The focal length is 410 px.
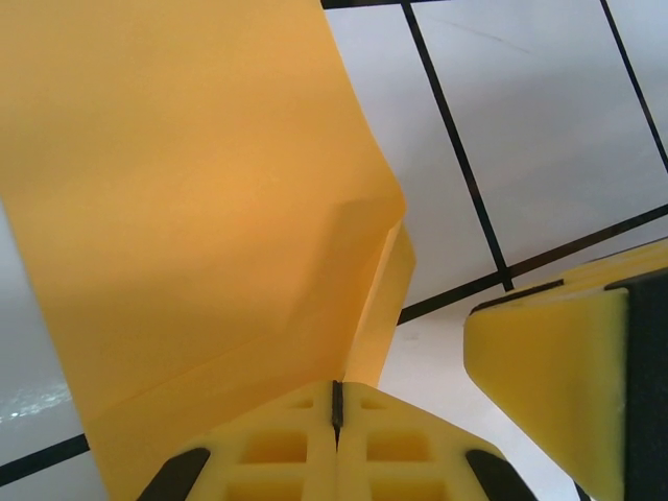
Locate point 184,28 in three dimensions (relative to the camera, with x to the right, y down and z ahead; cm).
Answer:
(-4.1, -6.3, 11.4)

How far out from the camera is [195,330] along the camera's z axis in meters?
0.10

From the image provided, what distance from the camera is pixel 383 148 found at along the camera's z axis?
0.421 ft

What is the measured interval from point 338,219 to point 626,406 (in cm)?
7.8

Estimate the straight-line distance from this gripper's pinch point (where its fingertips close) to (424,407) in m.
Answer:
0.04

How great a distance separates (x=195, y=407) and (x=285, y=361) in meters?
0.02

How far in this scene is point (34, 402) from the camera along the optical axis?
0.294 ft

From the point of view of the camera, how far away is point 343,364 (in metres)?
0.11

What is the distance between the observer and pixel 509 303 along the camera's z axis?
3.50 inches

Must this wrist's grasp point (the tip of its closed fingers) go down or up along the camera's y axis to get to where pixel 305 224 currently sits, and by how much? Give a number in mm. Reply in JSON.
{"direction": "up", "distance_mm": 42}

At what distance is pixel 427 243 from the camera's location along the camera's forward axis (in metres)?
0.13

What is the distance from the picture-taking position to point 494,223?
137 mm

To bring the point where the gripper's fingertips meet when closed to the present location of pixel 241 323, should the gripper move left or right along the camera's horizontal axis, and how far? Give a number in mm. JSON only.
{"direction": "left", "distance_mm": 25}

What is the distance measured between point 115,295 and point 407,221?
8.3 centimetres

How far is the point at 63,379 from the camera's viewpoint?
3.62 inches

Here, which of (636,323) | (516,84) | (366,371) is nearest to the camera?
(636,323)

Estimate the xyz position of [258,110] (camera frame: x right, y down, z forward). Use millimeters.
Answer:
(-21, -41, 117)

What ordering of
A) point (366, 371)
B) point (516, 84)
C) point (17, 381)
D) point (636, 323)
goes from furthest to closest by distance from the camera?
point (516, 84)
point (366, 371)
point (17, 381)
point (636, 323)

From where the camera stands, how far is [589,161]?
0.16 meters

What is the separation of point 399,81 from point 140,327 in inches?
4.19

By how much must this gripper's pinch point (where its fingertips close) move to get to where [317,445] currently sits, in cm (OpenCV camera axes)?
(-0.4, -0.4, -2.8)

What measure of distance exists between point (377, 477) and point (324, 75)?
0.361 ft

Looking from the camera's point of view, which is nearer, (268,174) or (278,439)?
(278,439)

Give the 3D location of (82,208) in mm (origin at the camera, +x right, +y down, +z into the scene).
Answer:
(-60, -11, 99)

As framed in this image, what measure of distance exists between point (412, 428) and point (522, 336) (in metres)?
0.03

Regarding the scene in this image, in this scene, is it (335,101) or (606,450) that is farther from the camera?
(335,101)
